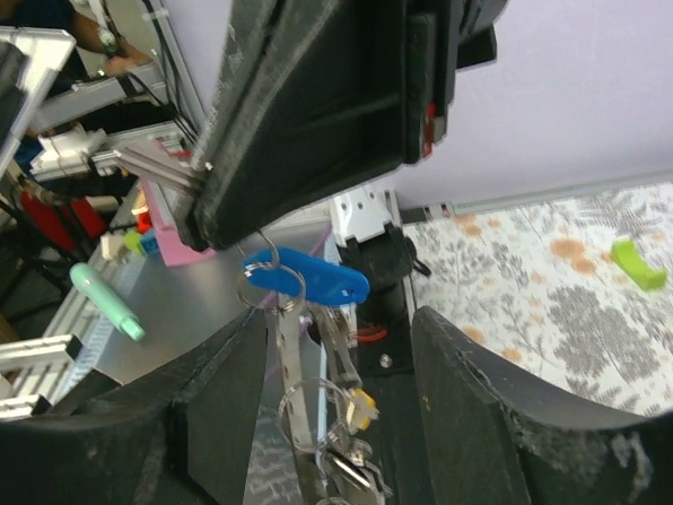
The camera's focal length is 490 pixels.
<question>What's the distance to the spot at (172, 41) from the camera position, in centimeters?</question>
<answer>72 centimeters</answer>
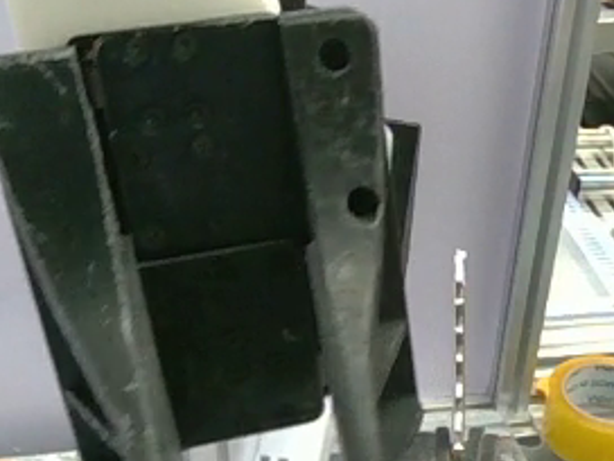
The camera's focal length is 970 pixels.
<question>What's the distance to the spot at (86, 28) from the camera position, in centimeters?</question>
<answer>22 centimeters</answer>
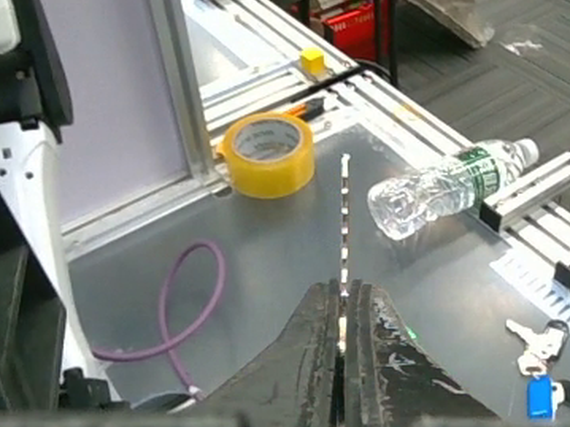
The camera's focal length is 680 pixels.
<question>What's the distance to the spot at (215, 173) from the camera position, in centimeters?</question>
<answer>84 centimeters</answer>
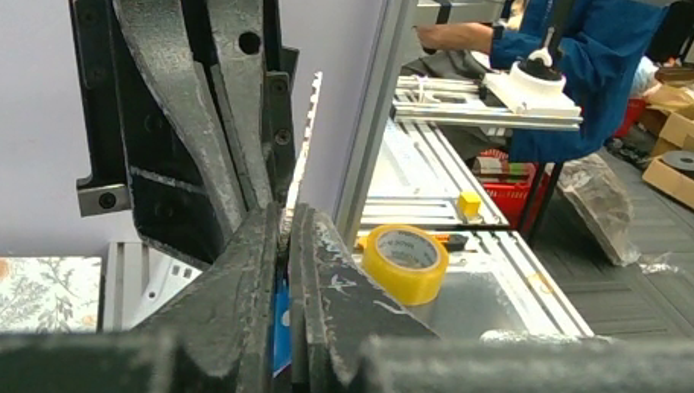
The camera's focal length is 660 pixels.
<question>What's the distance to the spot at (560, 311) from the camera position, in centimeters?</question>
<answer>88 centimeters</answer>
